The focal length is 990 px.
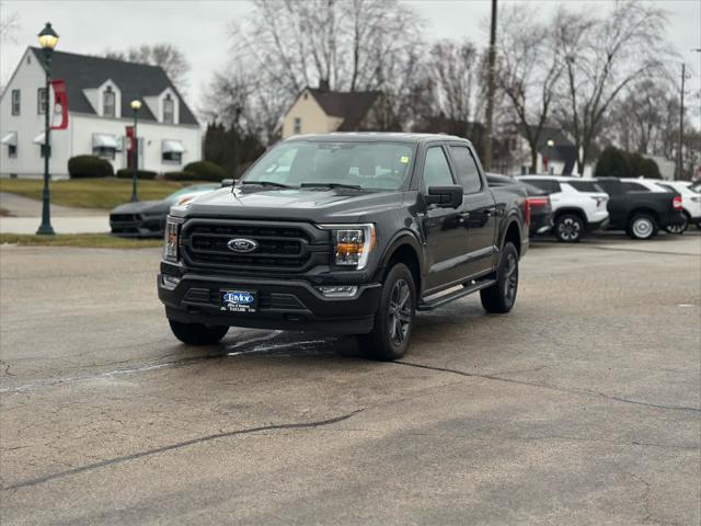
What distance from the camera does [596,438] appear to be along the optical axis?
235 inches

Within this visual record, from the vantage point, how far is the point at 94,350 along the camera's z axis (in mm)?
8656

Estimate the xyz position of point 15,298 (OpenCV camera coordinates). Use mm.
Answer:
(-4085, 435, 12109)

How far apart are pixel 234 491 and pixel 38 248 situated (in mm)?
16724

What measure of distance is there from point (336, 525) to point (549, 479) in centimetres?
132

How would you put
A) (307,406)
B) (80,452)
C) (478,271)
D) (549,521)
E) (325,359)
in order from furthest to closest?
(478,271)
(325,359)
(307,406)
(80,452)
(549,521)

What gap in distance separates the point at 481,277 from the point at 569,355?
7.15 feet

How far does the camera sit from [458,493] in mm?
4895

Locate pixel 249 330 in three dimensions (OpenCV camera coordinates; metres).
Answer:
(-0.99, 0.66, 9.73)

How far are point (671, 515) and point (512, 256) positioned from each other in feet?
22.6

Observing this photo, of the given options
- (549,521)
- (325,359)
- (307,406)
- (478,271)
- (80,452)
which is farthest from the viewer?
(478,271)

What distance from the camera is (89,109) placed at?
63469mm

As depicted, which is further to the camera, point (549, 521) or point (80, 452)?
point (80, 452)

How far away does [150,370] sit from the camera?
25.5 ft

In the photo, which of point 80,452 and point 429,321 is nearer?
point 80,452

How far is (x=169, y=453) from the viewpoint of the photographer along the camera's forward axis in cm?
553

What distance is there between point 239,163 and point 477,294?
63.7 metres

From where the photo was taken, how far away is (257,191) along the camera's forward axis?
8.54 meters

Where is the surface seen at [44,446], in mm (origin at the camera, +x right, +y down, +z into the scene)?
(-1737, 1041, 5629)

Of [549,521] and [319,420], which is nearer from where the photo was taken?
[549,521]

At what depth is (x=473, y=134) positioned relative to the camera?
2320 inches

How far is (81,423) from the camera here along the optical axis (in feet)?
20.1

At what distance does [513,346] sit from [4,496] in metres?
5.43
